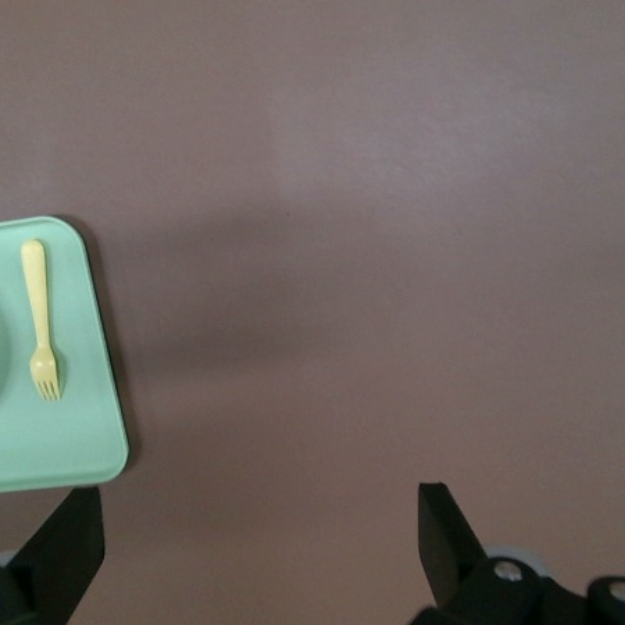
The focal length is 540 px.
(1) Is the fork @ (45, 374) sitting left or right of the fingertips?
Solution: Left
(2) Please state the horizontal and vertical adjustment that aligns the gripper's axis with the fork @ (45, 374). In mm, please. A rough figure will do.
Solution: Left 231mm; down 57mm
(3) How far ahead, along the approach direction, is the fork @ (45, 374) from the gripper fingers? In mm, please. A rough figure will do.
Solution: Approx. 355mm
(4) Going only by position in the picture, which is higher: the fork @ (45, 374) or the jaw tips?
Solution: The fork @ (45, 374)
